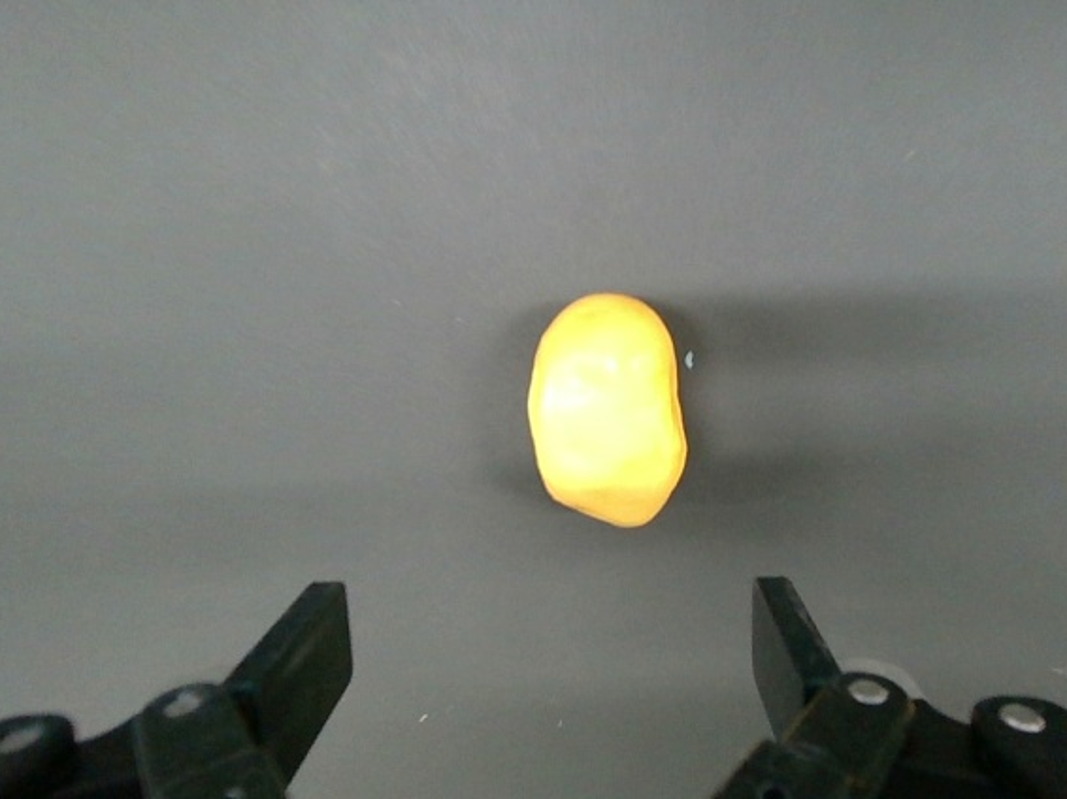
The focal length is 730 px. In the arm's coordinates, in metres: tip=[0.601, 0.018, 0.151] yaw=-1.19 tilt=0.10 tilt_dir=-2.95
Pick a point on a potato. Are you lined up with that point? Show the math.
Potato: pixel (607, 409)
Spot straight below the gripper: (577, 466)
Error right in the image ≈ 0.012 m
Error up in the image ≈ 0.022 m
Image right, in the arm's axes = (cos(yaw), sin(yaw)) = (cos(-1.19), sin(-1.19)) = (0.372, -0.928)
Image up, in the arm's axes = (-sin(yaw), cos(yaw)) = (0.928, 0.372)
Move = error right × image right + error up × image up = 0.012 × (0.372, -0.928) + 0.022 × (0.928, 0.372) = (0.025, -0.003) m
Target = tip + move = (0.601, 0.018) + (0.025, -0.003) = (0.626, 0.015) m
Distance to move = √(0.025² + (-0.003)²) = 0.025 m
Lined up (within 0.02 m)? 0.025 ≥ 0.02, so no
